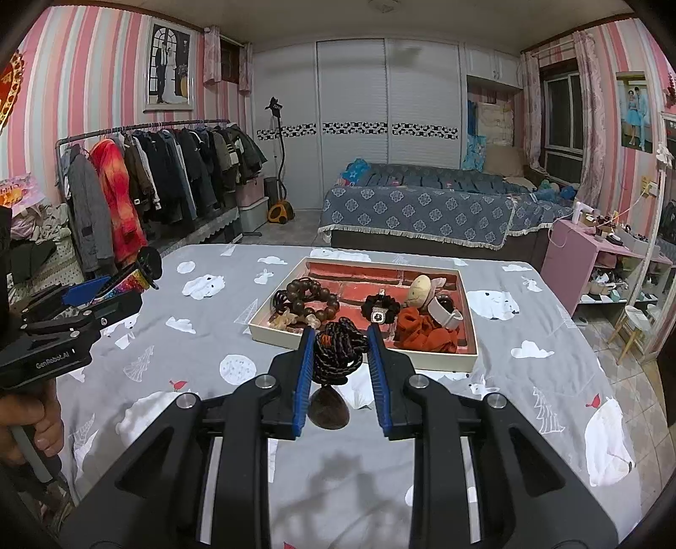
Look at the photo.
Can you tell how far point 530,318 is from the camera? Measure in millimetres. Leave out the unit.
370
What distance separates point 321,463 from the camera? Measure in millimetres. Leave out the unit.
208
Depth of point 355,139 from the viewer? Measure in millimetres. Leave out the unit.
3212
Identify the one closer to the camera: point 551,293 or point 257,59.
point 551,293
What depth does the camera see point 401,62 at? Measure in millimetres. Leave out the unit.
2562
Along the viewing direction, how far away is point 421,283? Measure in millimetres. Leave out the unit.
408
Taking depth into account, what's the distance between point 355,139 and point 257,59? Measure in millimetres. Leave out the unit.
1976
